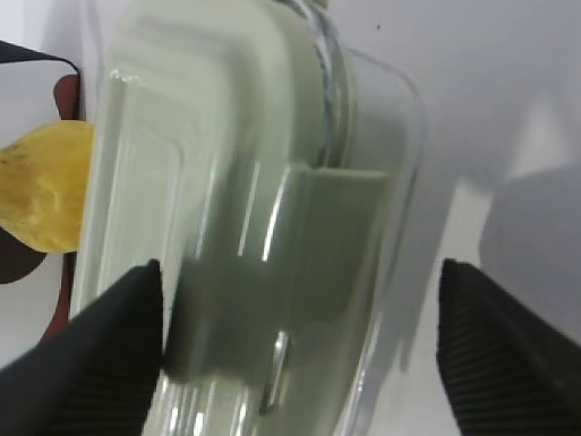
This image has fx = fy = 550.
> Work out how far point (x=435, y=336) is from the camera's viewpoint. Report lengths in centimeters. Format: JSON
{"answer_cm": 14.8}
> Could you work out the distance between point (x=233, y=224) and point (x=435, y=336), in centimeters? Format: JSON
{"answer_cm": 7.0}
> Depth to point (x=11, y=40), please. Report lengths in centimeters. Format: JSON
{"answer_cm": 55.5}
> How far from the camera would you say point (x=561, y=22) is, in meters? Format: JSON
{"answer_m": 0.119}
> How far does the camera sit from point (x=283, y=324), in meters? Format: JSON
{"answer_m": 0.109}
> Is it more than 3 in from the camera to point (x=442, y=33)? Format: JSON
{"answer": true}
